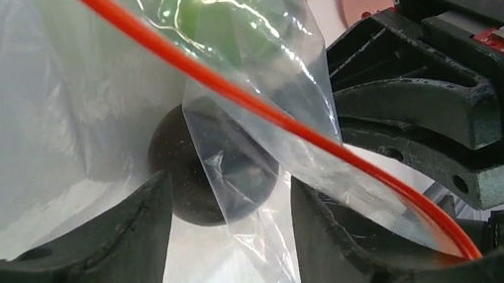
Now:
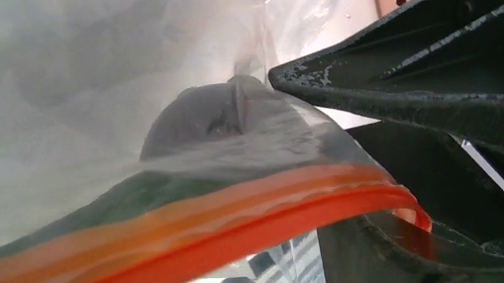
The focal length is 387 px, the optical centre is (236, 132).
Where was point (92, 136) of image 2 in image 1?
hidden
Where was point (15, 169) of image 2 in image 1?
hidden
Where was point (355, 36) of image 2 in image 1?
moved
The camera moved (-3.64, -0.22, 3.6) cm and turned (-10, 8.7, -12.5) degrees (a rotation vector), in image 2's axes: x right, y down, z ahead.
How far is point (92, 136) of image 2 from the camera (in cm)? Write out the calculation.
Same point in image 1: hidden, so can't triangulate
Depth ≈ 14.5 cm
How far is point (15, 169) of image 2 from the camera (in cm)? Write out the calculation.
Same point in image 1: hidden, so can't triangulate
Depth ≈ 12.4 cm
